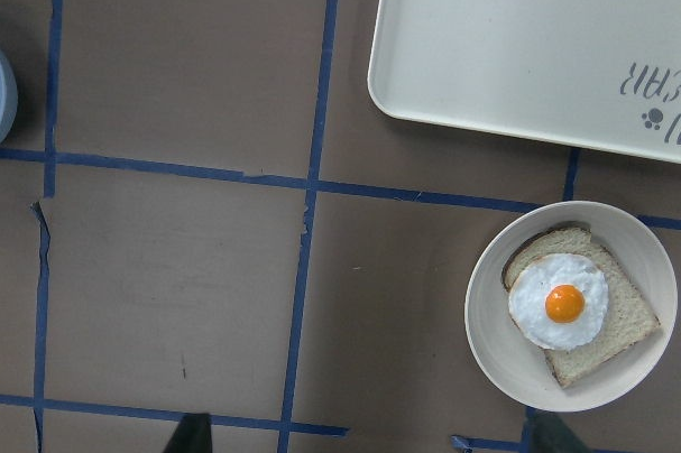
**Does the end effector need a leftward or rightward shift to align with the bread? Answer in a sentence.**
To grasp the bread, the jaws have to slide right.

**Report the distance the bread lies ahead of the fingertips along the gripper's heading. Answer in metres. Answer in a sentence.**
In the pointing direction, the distance still to close between the jaws and the bread is 0.320 m.

